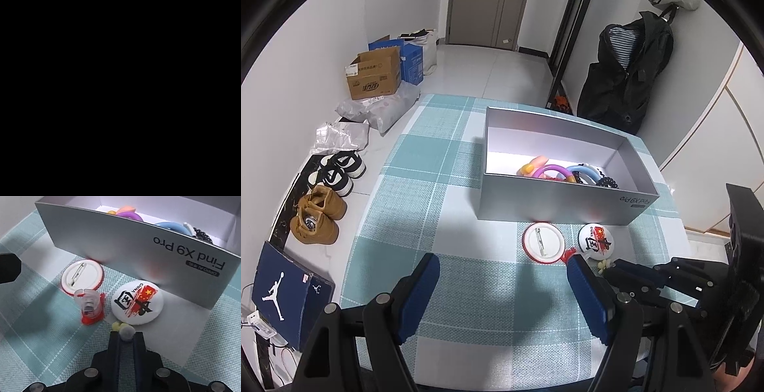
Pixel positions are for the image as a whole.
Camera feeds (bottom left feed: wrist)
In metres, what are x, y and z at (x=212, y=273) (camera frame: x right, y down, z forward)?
(0.058, -0.013, 0.100)

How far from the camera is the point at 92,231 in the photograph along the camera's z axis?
0.13 metres

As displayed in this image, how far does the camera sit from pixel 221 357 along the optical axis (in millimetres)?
110

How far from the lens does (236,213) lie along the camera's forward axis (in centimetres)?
13.6

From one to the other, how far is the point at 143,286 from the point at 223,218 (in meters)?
0.11

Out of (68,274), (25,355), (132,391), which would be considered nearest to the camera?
(132,391)

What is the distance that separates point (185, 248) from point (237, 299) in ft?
0.26

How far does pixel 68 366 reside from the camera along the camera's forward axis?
12.2 centimetres

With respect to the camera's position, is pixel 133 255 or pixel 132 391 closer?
pixel 132 391

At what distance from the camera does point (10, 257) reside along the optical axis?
0.316ft

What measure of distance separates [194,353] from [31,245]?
0.713 feet

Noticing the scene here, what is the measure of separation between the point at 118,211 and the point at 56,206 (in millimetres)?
72

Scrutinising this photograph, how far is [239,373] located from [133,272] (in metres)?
0.12

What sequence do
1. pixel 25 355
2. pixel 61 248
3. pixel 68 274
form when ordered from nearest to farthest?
pixel 25 355 → pixel 68 274 → pixel 61 248

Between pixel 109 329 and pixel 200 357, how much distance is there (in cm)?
7.2

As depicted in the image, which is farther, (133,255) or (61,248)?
(61,248)

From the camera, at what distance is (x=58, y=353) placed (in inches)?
5.05

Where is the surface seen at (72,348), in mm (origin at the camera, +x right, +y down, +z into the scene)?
(-37, 42, 130)

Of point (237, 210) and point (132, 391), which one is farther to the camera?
point (237, 210)

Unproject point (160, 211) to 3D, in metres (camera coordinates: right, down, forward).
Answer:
(0.046, -0.096, 0.188)

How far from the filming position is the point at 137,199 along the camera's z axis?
0.19 metres

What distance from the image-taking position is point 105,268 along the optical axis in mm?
167

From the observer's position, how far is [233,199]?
0.13 meters
